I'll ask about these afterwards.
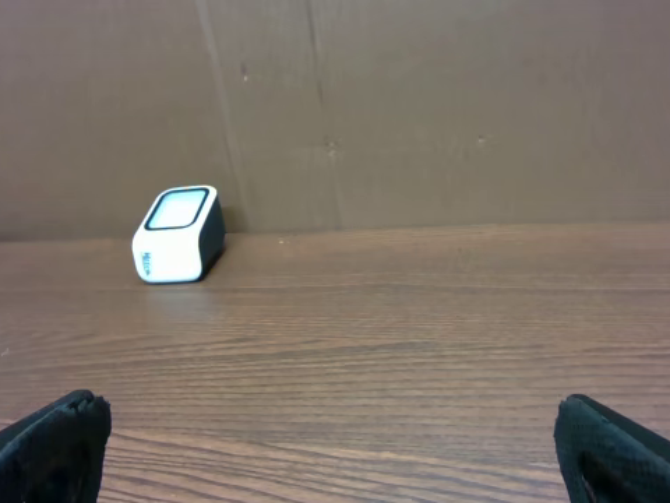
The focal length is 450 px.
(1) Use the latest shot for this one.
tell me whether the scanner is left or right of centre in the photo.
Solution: left
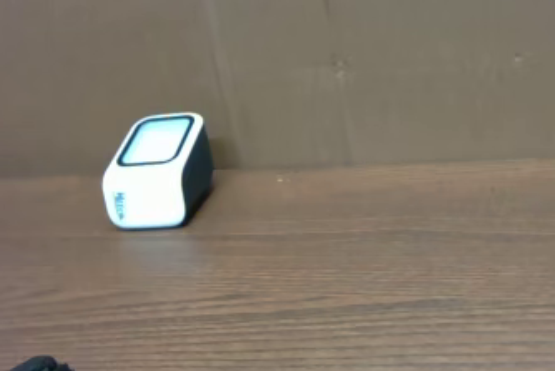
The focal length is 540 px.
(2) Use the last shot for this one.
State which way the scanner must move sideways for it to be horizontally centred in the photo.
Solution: right
